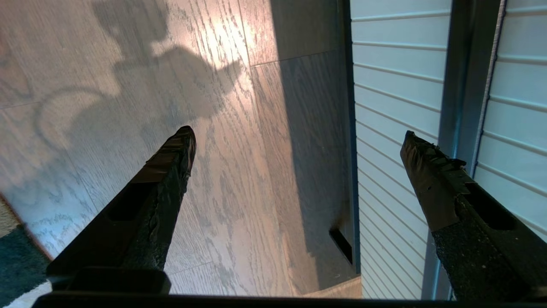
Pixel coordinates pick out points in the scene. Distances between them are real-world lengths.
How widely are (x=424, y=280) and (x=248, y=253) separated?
1.062 ft

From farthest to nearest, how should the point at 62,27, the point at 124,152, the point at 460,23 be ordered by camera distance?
1. the point at 124,152
2. the point at 62,27
3. the point at 460,23

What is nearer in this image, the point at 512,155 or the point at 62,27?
the point at 512,155

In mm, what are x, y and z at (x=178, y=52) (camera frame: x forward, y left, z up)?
(346, 123, 130)

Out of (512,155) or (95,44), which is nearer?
(512,155)

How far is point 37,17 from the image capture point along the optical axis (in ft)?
0.973

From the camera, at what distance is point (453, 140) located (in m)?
0.168

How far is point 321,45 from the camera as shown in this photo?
1.287 feet

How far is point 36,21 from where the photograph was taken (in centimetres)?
29.8

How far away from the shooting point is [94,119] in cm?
34.9

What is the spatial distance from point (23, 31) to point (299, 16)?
0.320 m

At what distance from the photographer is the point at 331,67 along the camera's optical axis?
40.7cm

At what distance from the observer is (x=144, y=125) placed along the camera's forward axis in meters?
0.368

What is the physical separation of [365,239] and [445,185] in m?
0.310

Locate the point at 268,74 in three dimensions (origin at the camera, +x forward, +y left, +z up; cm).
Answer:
(38.7, 1.0, 11.3)

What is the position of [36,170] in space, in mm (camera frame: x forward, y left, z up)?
(352, 310, -19)

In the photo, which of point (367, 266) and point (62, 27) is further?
point (367, 266)

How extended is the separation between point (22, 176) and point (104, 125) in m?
0.123

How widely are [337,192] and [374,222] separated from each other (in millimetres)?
165

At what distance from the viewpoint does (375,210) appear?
326 millimetres

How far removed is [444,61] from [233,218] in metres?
0.377

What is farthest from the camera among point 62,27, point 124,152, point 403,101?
point 124,152

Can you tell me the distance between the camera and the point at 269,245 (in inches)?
19.91
